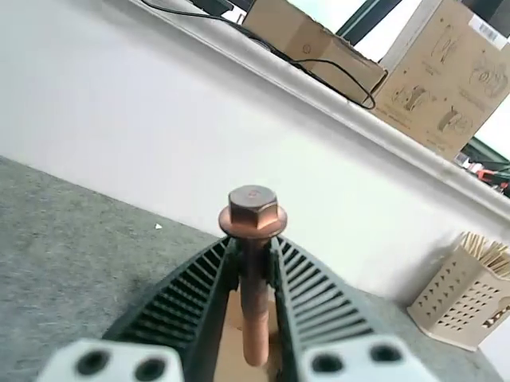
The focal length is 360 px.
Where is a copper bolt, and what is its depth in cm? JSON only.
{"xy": [253, 218], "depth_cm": 11.8}
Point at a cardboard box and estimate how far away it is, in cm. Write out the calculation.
Pixel: (447, 63)
Edges: (395, 43), (493, 111)
Size in pixels = √((493 - 395)² + (111 - 43)²) = 119 px
Actual size ≈ 17.4 cm
Distance from the camera = focal length × actual size / size in pixels = 360 × 17.4 / 119 = 52.6 cm
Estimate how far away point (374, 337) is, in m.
0.080
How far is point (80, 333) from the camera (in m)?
0.306
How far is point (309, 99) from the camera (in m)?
0.471
